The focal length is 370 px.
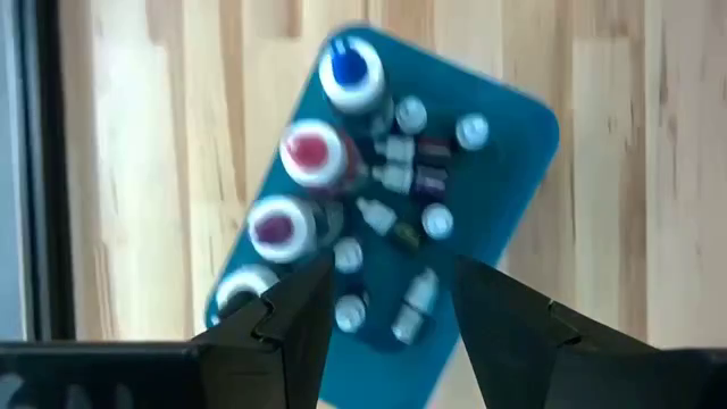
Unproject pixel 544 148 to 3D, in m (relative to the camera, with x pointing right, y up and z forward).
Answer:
(0.089, 0.030, 0.183)

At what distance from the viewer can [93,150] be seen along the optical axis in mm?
272

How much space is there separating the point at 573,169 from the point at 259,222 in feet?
0.658

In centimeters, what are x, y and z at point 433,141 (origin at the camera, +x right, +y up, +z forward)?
(4.0, 4.0, 22.0)

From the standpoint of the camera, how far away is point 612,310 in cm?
23.8

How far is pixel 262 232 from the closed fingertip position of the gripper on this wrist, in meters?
0.072

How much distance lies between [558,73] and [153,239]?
0.304 m

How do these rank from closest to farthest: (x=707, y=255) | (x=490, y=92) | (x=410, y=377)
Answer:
(x=490, y=92)
(x=410, y=377)
(x=707, y=255)

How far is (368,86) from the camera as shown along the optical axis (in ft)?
0.508

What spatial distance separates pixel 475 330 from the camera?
0.088 m

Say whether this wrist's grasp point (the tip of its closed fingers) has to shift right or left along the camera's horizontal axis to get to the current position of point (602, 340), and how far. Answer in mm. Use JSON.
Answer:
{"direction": "right", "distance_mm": 29}

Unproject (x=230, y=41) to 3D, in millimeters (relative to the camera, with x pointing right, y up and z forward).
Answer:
(-97, 118, 260)

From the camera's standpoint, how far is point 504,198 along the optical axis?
0.656ft

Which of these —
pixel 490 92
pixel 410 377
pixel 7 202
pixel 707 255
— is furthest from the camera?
pixel 7 202

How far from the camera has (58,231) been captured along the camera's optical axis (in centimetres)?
26.8

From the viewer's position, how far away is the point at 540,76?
239mm

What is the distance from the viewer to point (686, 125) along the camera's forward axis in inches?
9.09

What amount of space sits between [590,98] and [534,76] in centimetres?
3.8

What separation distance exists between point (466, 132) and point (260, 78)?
0.149 m

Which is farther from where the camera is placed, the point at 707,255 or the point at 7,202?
the point at 7,202

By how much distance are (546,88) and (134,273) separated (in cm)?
31.8

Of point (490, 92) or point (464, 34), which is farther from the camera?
point (464, 34)

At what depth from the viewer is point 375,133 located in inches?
8.33

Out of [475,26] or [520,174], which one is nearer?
[520,174]

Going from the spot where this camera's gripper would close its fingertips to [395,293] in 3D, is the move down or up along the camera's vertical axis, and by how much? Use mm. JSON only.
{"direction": "down", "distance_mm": 38}

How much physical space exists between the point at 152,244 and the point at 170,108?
3.96 inches

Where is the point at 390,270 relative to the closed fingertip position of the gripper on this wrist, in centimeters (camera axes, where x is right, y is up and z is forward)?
(0.6, -2.3, 13.8)
